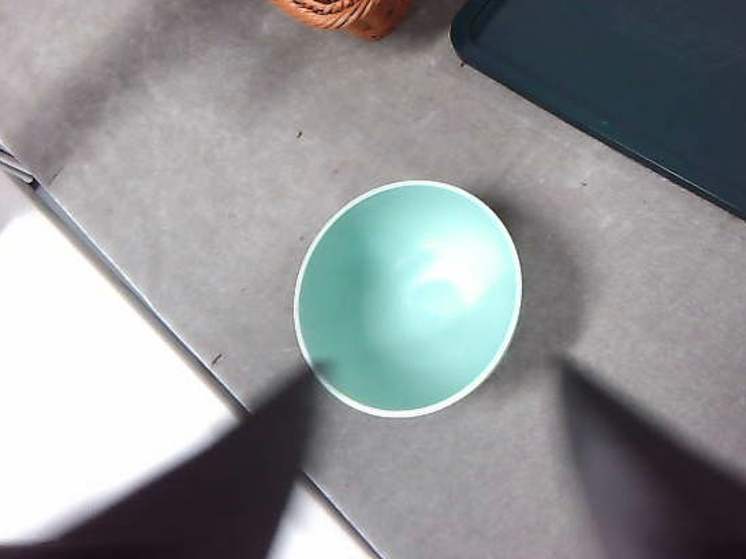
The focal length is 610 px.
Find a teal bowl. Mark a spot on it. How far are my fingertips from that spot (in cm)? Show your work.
Where the fingertips would meet: pixel (440, 377), depth: about 12.3 cm
Teal bowl: pixel (407, 298), depth: about 36.2 cm
Ahead = object depth - fingertip depth = 36.2 - 12.3 = 23.9 cm
Right of the fingertips: about -1.7 cm
Down from the fingertips: about 1.1 cm
Straight-line distance = sqrt(ahead^2 + right^2 + down^2) = sqrt(23.9^2 + (-1.7)^2 + 1.1^2) = 24.0 cm
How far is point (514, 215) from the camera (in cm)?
36.4
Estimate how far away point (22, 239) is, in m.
0.467
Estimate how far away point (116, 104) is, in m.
0.490
